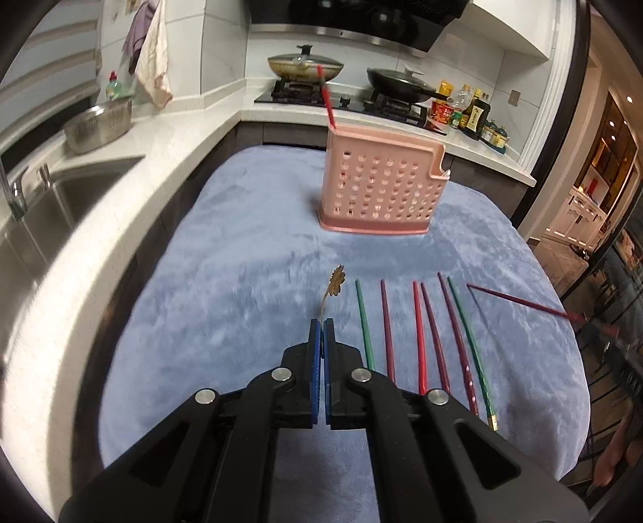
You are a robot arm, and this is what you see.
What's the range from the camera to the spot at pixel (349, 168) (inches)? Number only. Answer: 11.7
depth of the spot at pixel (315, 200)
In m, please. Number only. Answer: 0.415
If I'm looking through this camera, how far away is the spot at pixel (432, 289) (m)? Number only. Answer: 0.303
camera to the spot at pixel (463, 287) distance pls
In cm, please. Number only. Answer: 31.2
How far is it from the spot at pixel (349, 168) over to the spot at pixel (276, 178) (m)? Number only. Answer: 0.202
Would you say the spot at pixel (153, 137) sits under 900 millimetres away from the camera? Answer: Yes
